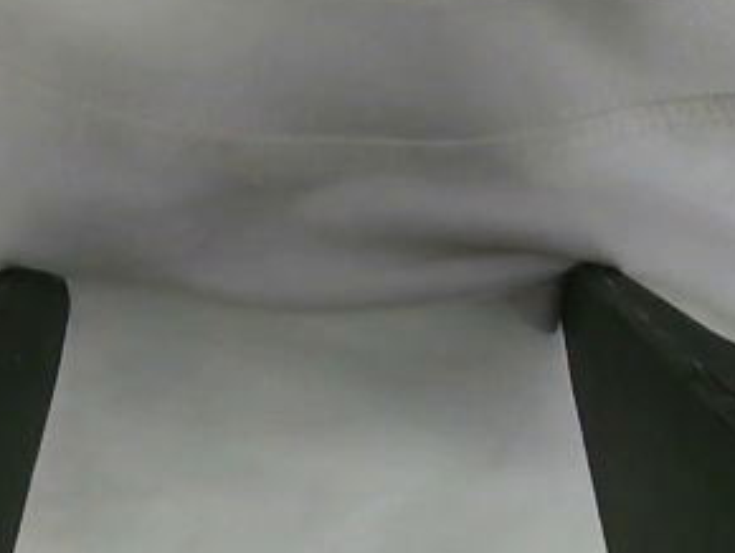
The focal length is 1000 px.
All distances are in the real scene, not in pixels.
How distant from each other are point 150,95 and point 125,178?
0.041ft

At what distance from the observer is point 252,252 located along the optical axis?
145 millimetres

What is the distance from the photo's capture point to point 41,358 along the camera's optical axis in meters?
0.141

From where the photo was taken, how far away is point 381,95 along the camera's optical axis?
0.438ft

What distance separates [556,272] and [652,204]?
0.71 inches

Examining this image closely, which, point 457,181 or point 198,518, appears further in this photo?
point 198,518

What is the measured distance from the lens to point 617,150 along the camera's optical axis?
0.446ft

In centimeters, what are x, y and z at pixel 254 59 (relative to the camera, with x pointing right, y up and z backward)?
(-1.5, 2.9, -13.1)

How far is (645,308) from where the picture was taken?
12.1 cm

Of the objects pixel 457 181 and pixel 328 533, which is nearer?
pixel 457 181

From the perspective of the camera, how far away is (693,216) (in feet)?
0.460

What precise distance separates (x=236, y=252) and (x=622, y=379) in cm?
5.7

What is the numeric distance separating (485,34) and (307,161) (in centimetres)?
3.0

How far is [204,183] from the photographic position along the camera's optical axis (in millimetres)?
137

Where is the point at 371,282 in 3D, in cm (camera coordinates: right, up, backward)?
(0.0, -0.1, -14.8)

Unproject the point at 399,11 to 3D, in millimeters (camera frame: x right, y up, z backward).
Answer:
(4, 35, -130)

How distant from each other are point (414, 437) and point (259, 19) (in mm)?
73

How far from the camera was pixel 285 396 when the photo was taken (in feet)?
0.528

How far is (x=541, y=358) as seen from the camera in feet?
0.515

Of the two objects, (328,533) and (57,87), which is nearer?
(57,87)
